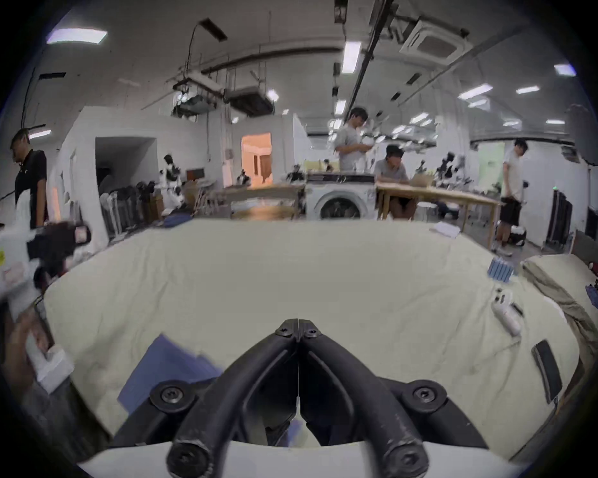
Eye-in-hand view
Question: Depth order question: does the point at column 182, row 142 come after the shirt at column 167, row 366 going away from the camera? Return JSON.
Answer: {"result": true}

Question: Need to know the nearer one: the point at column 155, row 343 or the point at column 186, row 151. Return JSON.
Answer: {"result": "point at column 155, row 343"}

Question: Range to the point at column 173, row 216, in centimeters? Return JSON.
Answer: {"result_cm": 109.2}

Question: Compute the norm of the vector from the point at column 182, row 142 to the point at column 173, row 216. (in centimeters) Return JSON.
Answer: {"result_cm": 503.6}

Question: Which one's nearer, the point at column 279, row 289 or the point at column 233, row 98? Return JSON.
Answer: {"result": "point at column 279, row 289"}

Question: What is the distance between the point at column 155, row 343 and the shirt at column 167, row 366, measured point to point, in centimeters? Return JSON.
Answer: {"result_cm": 6.7}

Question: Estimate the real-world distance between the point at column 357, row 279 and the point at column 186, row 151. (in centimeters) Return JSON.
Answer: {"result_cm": 617.8}

